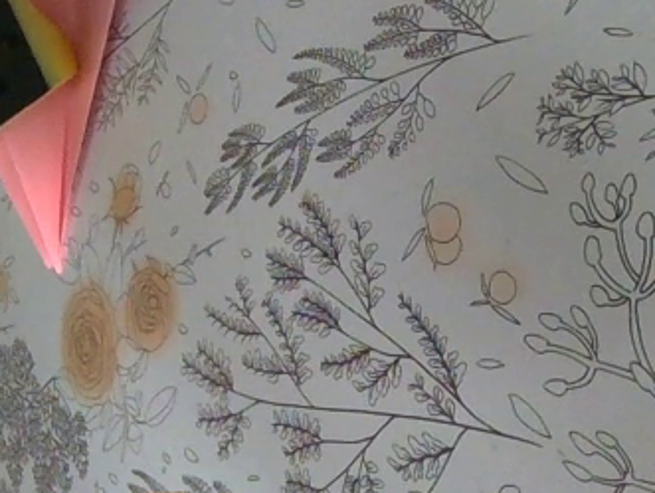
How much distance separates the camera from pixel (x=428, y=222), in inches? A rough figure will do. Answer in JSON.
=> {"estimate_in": 7}
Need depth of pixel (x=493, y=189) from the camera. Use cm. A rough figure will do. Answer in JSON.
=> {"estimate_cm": 16}
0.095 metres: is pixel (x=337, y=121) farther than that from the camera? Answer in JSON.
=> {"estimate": true}
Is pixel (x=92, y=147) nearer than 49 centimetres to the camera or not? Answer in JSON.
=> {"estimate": true}
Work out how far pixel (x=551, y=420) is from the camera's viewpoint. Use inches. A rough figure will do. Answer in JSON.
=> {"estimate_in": 6}
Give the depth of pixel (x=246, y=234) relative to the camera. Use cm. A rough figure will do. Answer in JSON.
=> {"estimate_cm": 22}
